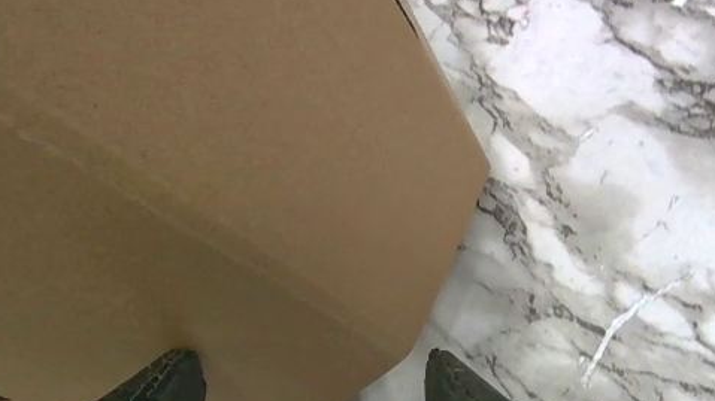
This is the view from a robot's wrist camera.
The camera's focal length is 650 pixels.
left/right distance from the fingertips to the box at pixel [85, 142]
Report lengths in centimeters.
left 3.1

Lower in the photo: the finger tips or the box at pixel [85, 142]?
the finger tips

